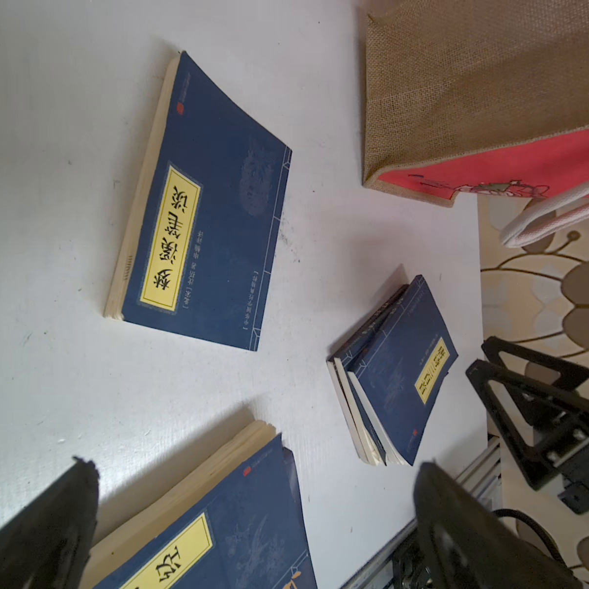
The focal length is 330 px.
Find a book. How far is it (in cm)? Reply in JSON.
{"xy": [191, 279], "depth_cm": 24.6}
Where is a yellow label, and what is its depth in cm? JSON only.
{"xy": [181, 193], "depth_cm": 23.9}
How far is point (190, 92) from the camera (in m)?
0.25
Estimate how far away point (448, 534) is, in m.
0.08
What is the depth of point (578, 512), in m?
0.23
